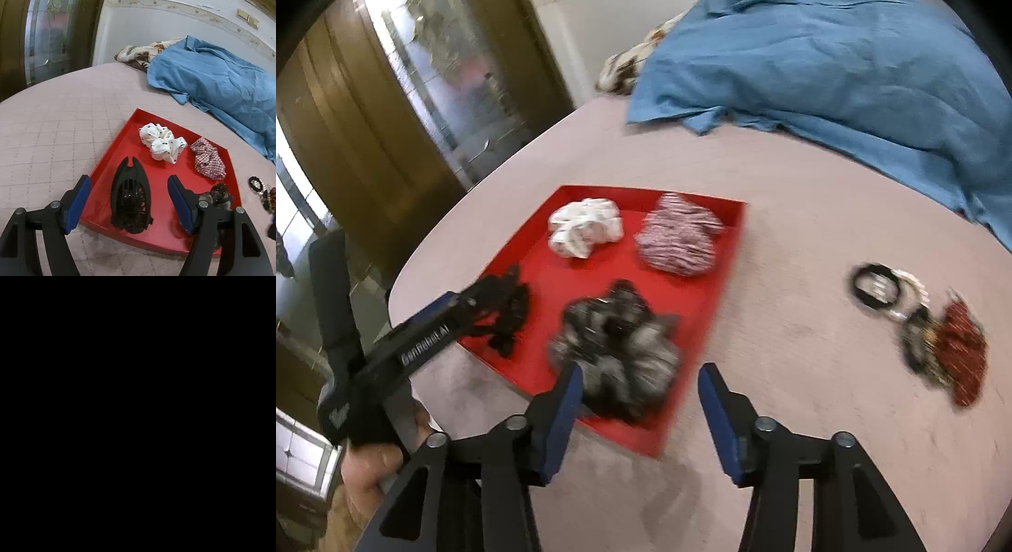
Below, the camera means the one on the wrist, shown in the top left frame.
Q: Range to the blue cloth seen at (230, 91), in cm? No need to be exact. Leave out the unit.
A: 45
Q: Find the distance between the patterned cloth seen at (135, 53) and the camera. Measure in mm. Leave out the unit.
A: 611
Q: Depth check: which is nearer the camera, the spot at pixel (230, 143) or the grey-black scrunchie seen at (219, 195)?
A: grey-black scrunchie seen at (219, 195)
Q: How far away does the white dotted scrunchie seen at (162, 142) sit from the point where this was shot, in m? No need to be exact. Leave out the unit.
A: 0.21
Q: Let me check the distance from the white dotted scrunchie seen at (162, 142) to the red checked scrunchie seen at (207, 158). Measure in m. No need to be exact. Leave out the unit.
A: 0.10
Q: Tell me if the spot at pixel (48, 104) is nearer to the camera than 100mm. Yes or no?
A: No
